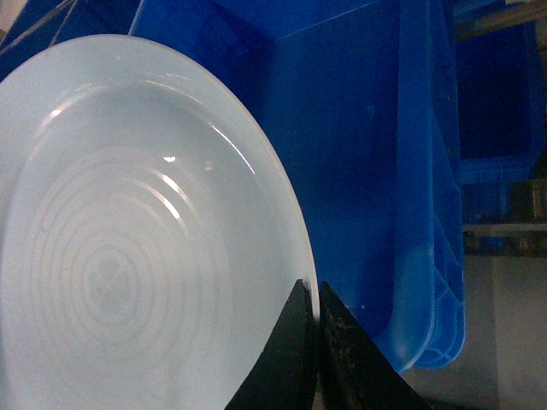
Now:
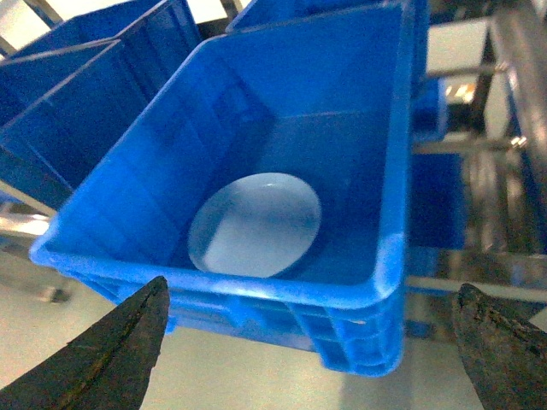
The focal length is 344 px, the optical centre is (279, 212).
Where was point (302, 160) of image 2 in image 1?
[313, 90]
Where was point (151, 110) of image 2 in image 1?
hidden
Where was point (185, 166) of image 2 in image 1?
hidden
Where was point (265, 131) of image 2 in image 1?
[264, 61]
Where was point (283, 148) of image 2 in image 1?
[288, 79]
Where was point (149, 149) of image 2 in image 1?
hidden
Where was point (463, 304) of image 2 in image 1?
on the gripper
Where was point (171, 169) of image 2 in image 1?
hidden
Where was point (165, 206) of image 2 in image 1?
hidden
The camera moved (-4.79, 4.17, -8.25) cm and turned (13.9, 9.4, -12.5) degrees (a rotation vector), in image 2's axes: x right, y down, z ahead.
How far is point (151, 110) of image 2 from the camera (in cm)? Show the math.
In image 1: hidden, so can't triangulate
Estimated depth: about 45.3 cm
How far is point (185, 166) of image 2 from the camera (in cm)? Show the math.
In image 1: hidden, so can't triangulate
Estimated depth: about 51.4 cm
